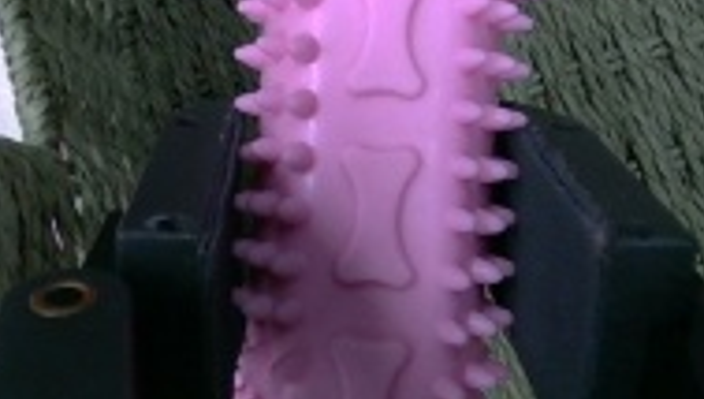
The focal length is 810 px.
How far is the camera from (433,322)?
0.254 feet

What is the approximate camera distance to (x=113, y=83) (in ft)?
0.61

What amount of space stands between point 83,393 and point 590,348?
4.2cm

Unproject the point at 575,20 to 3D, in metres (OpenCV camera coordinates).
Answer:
(0.055, -0.045, 0.201)

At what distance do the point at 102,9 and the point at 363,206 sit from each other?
0.14 metres

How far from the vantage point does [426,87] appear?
0.251 ft

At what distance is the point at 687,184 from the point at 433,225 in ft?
0.47

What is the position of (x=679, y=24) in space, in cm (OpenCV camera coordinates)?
(7.9, -4.3, 20.0)

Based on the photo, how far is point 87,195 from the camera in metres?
0.15

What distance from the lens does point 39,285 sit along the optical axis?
66 millimetres

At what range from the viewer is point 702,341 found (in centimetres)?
6.7

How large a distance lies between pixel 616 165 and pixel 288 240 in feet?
0.11

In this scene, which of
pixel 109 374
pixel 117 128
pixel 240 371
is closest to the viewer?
pixel 109 374

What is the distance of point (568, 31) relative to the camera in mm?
202

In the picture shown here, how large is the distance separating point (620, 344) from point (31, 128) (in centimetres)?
10.4

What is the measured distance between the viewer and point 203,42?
207 mm

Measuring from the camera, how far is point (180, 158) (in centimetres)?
8.1

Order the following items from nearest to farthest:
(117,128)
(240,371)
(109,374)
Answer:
1. (109,374)
2. (240,371)
3. (117,128)

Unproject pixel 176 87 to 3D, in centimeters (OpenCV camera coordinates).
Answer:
(-4.6, -2.9, 20.8)

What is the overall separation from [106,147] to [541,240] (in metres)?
0.11

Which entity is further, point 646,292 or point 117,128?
point 117,128
